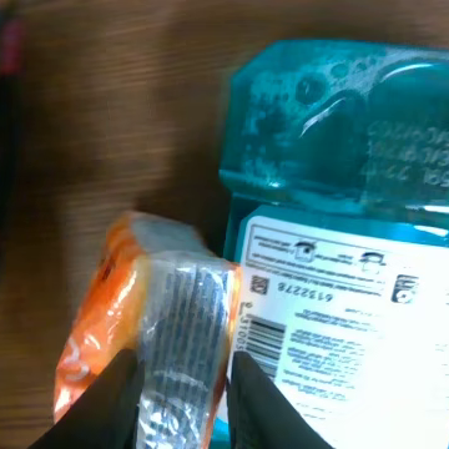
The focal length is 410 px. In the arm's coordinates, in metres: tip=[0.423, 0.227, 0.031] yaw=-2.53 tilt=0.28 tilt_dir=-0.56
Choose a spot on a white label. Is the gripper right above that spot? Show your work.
White label: at (367, 309)
Going straight down, the gripper lands at: (181, 371)
Error right in the image ≈ 0.043 m
Error up in the image ≈ 0.015 m
Image right, in the arm's axes = (cos(yaw), sin(yaw)) = (cos(-2.53), sin(-2.53)) = (-0.819, -0.574)
Image up, in the arm's axes = (-sin(yaw), cos(yaw)) = (0.574, -0.819)
Move = error right × image right + error up × image up = 0.043 × (-0.819, -0.574) + 0.015 × (0.574, -0.819) = (-0.027, -0.037) m
Goal = tip + move = (0.423, 0.227) + (-0.027, -0.037) = (0.396, 0.190) m
Distance to move = √((-0.027)² + (-0.037)²) = 0.046 m
Lined up (within 0.02 m)? 0.046 ≥ 0.02, so no
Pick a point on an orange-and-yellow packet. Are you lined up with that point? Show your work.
Orange-and-yellow packet: at (159, 306)
Going straight down, the gripper lands at: (181, 371)
Error right in the image ≈ -0.003 m
Error up in the image ≈ 0.018 m
Image right, in the arm's axes = (cos(yaw), sin(yaw)) = (cos(-2.53), sin(-2.53)) = (-0.819, -0.574)
Image up, in the arm's axes = (-sin(yaw), cos(yaw)) = (0.574, -0.819)
Move = error right × image right + error up × image up = -0.003 × (-0.819, -0.574) + 0.018 × (0.574, -0.819) = (0.013, -0.013) m
Goal = tip + move = (0.423, 0.227) + (0.013, -0.013) = (0.436, 0.214) m
Distance to move = √(0.013² + (-0.013)²) = 0.018 m
Lined up (within 0.02 m)? 0.018 < 0.02, so yes
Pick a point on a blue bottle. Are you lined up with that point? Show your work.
Blue bottle: at (400, 170)
Going straight down, the gripper lands at: (181, 371)
Error right in the image ≈ 0.048 m
Error up in the image ≈ 0.047 m
Image right, in the arm's axes = (cos(yaw), sin(yaw)) = (cos(-2.53), sin(-2.53)) = (-0.819, -0.574)
Image up, in the arm's axes = (-sin(yaw), cos(yaw)) = (0.574, -0.819)
Move = error right × image right + error up × image up = 0.048 × (-0.819, -0.574) + 0.047 × (0.574, -0.819) = (-0.012, -0.066) m
Goal = tip + move = (0.423, 0.227) + (-0.012, -0.066) = (0.411, 0.161) m
Distance to move = √((-0.012)² + (-0.066)²) = 0.067 m
Lined up (within 0.02 m)? 0.067 ≥ 0.02, so no
